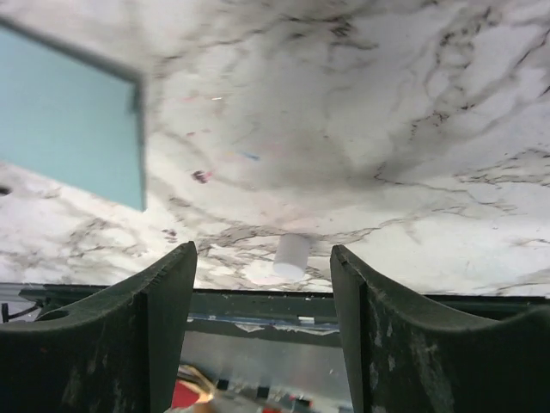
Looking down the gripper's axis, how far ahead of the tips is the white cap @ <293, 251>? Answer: About 2.7 centimeters.
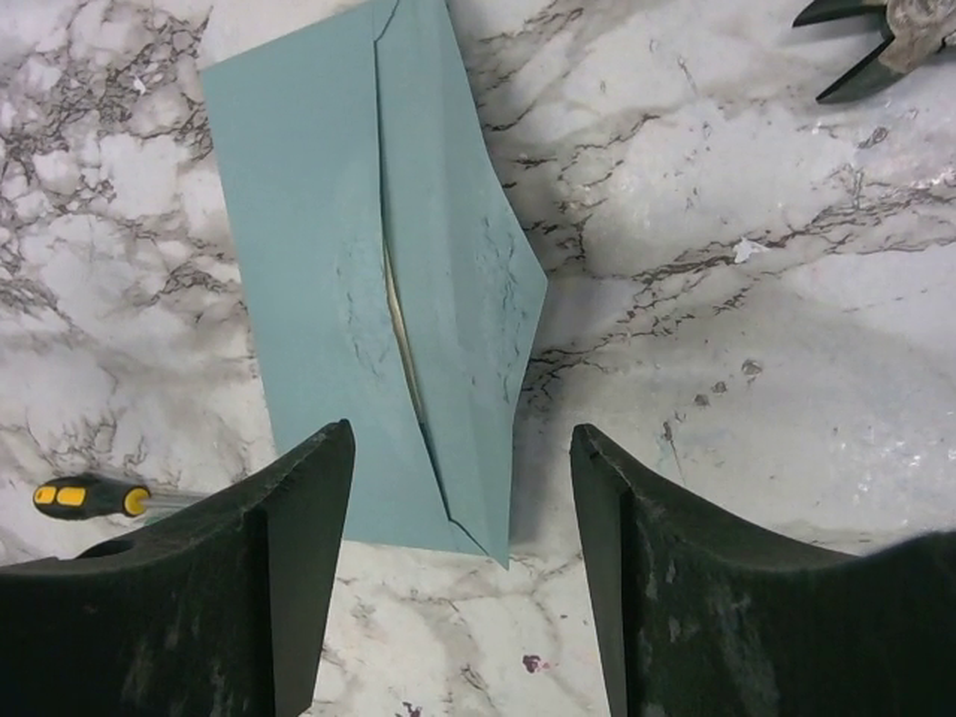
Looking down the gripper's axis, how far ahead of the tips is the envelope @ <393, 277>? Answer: About 9.9 centimeters.
